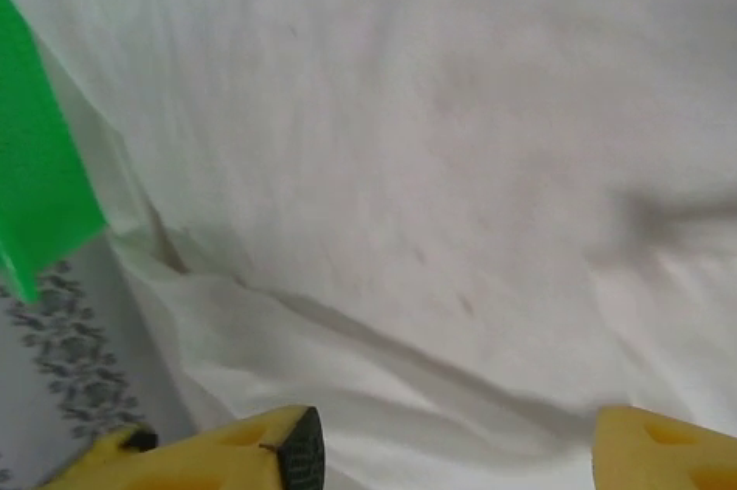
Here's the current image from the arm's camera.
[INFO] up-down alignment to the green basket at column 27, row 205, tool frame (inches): down: 4.2
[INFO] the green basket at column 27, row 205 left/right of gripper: left
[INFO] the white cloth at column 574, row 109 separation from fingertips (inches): 3.4
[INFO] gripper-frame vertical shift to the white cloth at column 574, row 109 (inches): up: 1.1
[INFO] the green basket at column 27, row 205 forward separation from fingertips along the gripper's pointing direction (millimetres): 302
